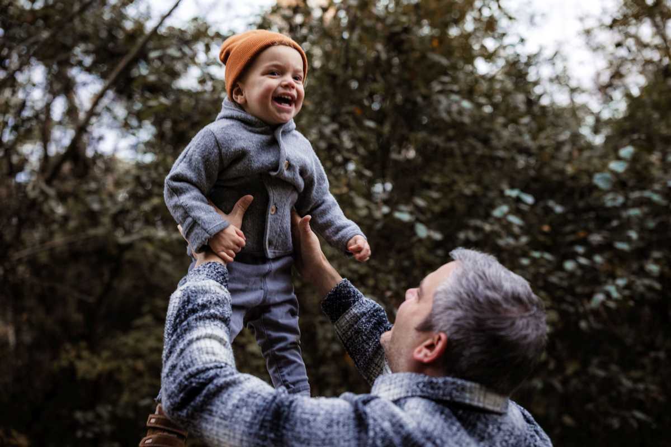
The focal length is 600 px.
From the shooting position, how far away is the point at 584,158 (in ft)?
14.6

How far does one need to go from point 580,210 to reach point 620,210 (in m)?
0.30

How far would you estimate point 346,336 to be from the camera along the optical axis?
5.53ft

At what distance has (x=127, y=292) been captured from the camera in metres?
6.07

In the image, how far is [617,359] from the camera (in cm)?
469

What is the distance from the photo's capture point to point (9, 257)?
432 cm

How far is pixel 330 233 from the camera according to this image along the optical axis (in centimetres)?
169

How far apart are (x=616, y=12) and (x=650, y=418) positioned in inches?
132

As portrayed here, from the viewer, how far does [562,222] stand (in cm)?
432

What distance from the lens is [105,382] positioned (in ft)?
18.1

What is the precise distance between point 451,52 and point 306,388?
292cm

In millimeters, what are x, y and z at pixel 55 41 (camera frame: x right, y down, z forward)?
(-2016, -1311, 4348)

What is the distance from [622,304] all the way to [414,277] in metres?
1.37

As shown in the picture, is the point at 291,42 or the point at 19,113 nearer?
the point at 291,42

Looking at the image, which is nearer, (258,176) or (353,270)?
(258,176)

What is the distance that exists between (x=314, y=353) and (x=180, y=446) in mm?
2170

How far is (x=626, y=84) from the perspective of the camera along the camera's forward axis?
18.1 ft

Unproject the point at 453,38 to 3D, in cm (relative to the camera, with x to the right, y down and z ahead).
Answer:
(77, -121, 396)

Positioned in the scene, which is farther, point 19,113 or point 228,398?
point 19,113

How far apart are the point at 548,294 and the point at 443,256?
833mm

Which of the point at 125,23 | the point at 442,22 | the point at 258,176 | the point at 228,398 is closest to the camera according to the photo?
the point at 228,398

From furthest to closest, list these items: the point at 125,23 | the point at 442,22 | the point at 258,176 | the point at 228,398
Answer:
the point at 125,23, the point at 442,22, the point at 258,176, the point at 228,398

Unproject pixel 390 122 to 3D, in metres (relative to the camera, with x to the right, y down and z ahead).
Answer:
(0.34, -0.63, 3.75)
